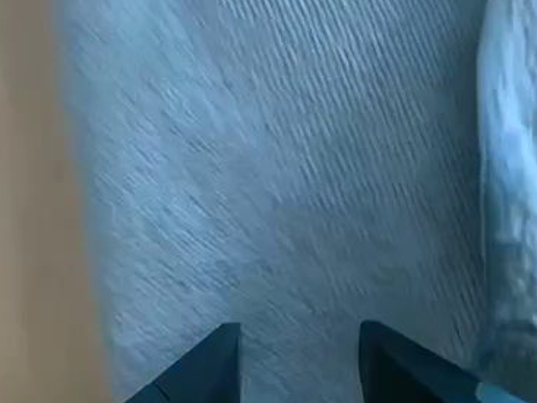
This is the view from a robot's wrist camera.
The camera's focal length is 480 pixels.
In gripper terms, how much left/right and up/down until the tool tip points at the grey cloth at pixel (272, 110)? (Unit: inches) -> 0.2 inches to the left, 1.9 inches up
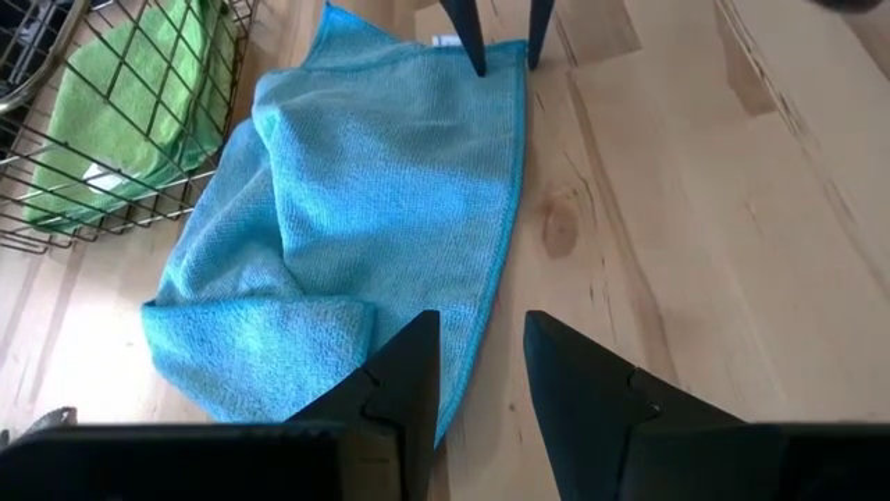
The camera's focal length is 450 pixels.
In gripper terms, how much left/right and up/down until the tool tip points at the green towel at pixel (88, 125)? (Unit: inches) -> 11.5 inches to the left, 1.2 inches up
